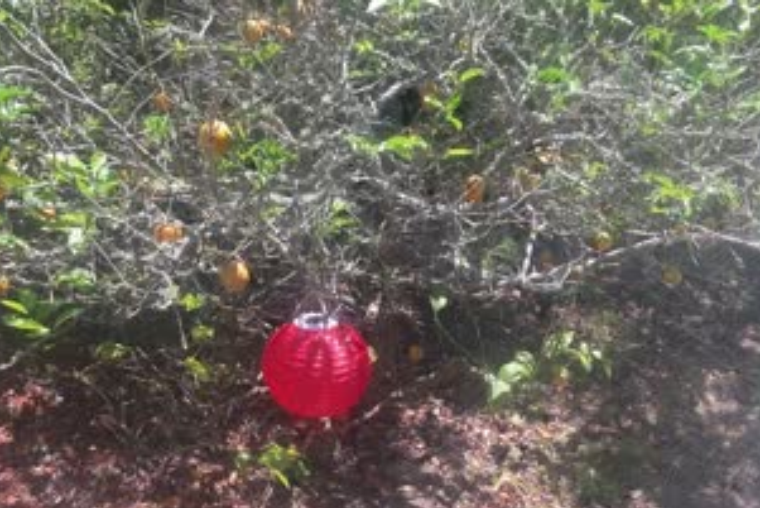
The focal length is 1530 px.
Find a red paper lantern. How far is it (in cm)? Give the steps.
Location: (316, 367)
Opposite edges: (266, 352), (369, 380)
Size in the image = √((369 - 266)² + (380 - 352)²) = 107 px
Physical size ≈ 20.0 cm
Distance from the camera = focal length · physical size / size in the image = 1530 · 20.0 / 107 = 286.0 cm
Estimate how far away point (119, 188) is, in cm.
274.2
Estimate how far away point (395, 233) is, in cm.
280.2
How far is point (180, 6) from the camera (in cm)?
263.6
